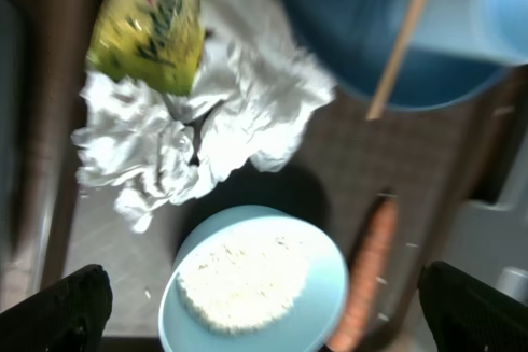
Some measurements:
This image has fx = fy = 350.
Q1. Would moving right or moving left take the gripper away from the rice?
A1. right

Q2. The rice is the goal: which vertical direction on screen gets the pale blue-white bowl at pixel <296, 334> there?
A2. up

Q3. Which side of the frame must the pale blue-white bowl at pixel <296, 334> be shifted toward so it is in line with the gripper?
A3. left

